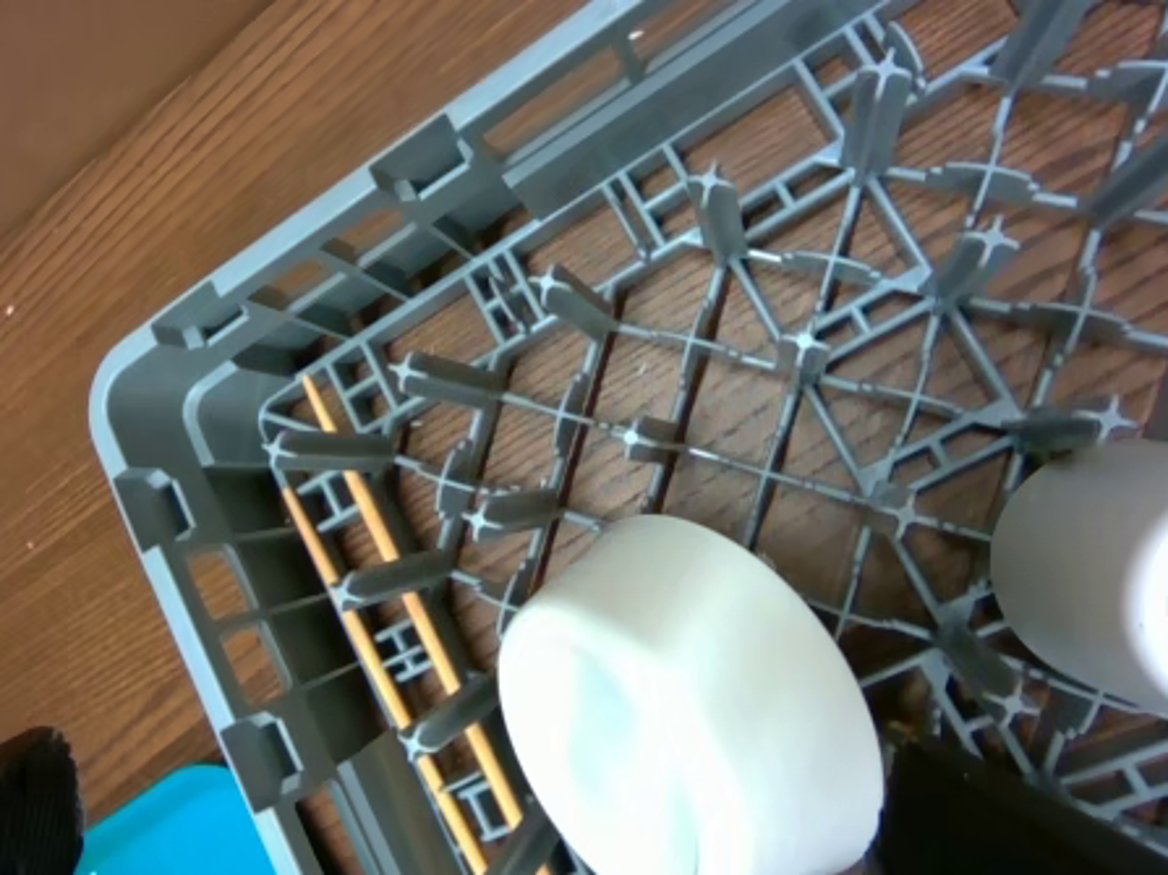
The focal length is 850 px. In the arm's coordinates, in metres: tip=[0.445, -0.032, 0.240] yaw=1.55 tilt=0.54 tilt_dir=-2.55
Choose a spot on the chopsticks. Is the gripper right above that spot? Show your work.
Chopsticks: pixel (445, 669)
Spot straight below the gripper: (645, 606)
Error right in the picture ≈ -0.090 m
Error up in the picture ≈ -0.044 m
Picture right, in the arm's axes = (cos(yaw), sin(yaw)) = (cos(1.55), sin(1.55)) = (0.021, 1.000)
Picture up, in the arm's axes = (-sin(yaw), cos(yaw)) = (-1.000, 0.021)
Move = error right × picture right + error up × picture up = -0.090 × (0.021, 1.000) + (-0.044) × (-1.000, 0.021) = (0.042, -0.091) m
New position = tip + move = (0.445, -0.032) + (0.042, -0.091) = (0.487, -0.123) m
Distance to move = √(0.042² + (-0.091)²) = 0.100 m
Lined up (within 0.02 m)? 0.100 ≥ 0.02, so no
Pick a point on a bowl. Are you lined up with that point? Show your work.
Bowl: pixel (680, 719)
Spot straight below the gripper: (645, 606)
Error right in the picture ≈ 0.011 m
Error up in the picture ≈ -0.026 m
Picture right, in the arm's axes = (cos(yaw), sin(yaw)) = (cos(1.55), sin(1.55)) = (0.021, 1.000)
Picture up, in the arm's axes = (-sin(yaw), cos(yaw)) = (-1.000, 0.021)
Move = error right × picture right + error up × picture up = 0.011 × (0.021, 1.000) + (-0.026) × (-1.000, 0.021) = (0.026, 0.010) m
New position = tip + move = (0.445, -0.032) + (0.026, 0.010) = (0.471, -0.022) m
Distance to move = √(0.026² + 0.010²) = 0.028 m
Lined up (within 0.02 m)? 0.028 ≥ 0.02, so no
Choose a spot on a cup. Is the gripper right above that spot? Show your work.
Cup: pixel (1164, 588)
Spot straight below the gripper: (645, 606)
Error right in the picture ≈ 0.111 m
Error up in the picture ≈ 0.010 m
Picture right, in the arm's axes = (cos(yaw), sin(yaw)) = (cos(1.55), sin(1.55)) = (0.021, 1.000)
Picture up, in the arm's axes = (-sin(yaw), cos(yaw)) = (-1.000, 0.021)
Move = error right × picture right + error up × picture up = 0.111 × (0.021, 1.000) + 0.010 × (-1.000, 0.021) = (-0.008, 0.111) m
New position = tip + move = (0.445, -0.032) + (-0.008, 0.111) = (0.437, 0.079) m
Distance to move = √((-0.008)² + 0.111²) = 0.111 m
Lined up (within 0.02 m)? 0.111 ≥ 0.02, so no
